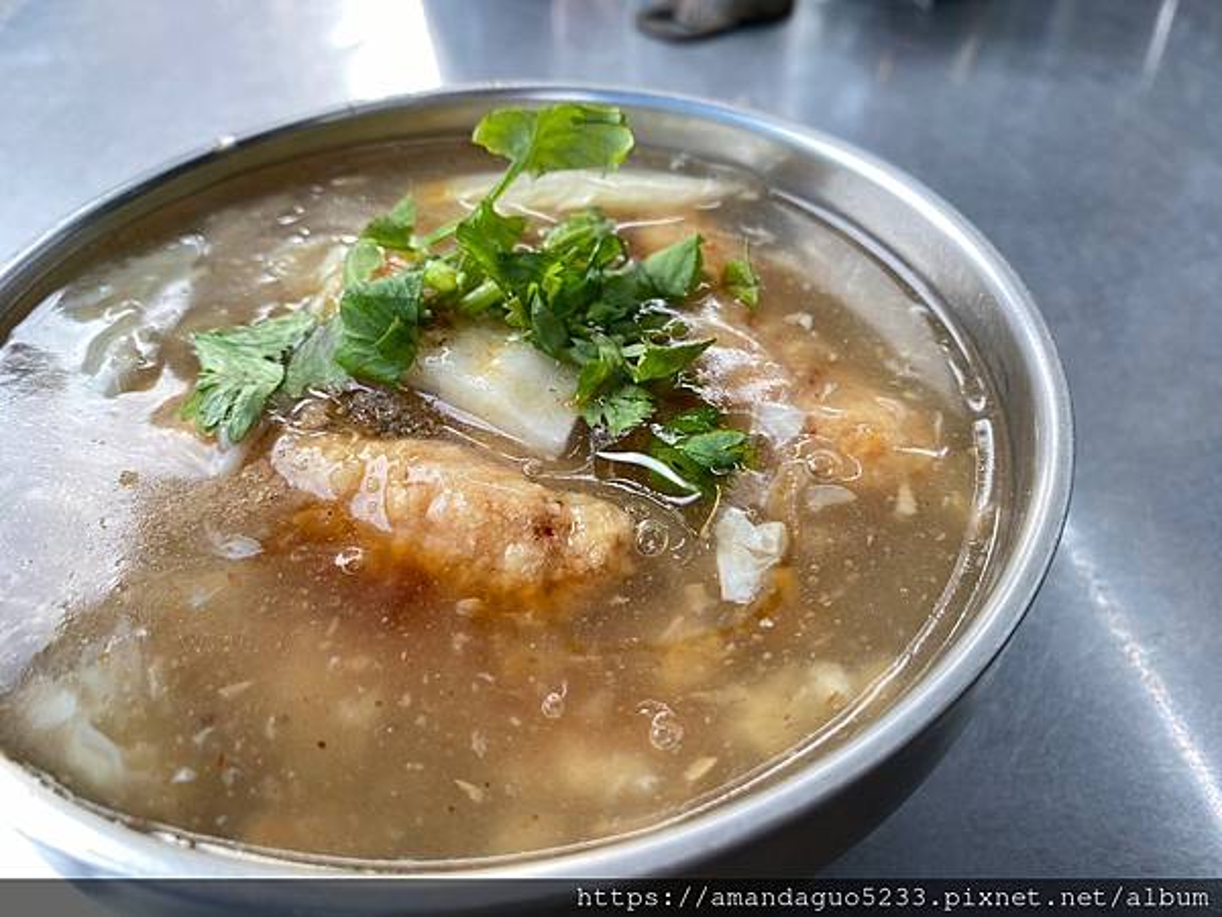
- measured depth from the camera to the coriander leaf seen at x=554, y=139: 0.277 metres
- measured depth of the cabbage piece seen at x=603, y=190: 0.312 metres
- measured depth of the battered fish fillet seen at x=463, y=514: 0.244 metres
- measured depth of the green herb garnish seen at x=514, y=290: 0.266 metres
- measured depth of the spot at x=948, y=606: 0.247 metres
